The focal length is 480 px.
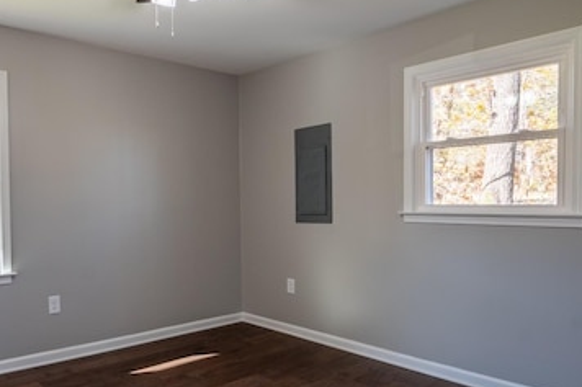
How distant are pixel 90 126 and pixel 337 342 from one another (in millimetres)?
2586

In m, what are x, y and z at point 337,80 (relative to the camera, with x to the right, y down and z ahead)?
(0.33, -0.88, 3.91)

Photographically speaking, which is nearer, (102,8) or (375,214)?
(102,8)

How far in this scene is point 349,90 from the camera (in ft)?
12.6

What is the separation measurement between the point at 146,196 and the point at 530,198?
271cm

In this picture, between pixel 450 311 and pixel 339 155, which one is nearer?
pixel 450 311

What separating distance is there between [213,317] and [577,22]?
11.1 feet

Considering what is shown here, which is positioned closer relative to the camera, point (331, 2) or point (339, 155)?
point (331, 2)

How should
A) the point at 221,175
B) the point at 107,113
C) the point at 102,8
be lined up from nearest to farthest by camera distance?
the point at 102,8 < the point at 107,113 < the point at 221,175

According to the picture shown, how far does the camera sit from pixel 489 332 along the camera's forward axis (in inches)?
124

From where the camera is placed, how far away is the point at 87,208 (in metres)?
3.47

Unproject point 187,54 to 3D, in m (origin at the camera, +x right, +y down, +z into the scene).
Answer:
(-0.87, -1.14, 3.91)

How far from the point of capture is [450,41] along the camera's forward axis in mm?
3328

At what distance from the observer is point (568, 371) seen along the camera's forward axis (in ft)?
9.44

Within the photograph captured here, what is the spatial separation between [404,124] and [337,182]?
27.0 inches

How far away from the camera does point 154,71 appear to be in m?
3.96

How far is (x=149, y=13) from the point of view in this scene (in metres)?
3.02

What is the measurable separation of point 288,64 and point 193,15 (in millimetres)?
1294

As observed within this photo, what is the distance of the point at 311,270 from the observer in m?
4.09

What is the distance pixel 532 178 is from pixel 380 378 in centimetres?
154

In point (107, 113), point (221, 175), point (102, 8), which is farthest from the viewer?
point (221, 175)

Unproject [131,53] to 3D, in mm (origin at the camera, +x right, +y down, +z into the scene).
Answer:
(-1306, -1140, 3773)

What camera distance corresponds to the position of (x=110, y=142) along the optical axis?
11.9 feet
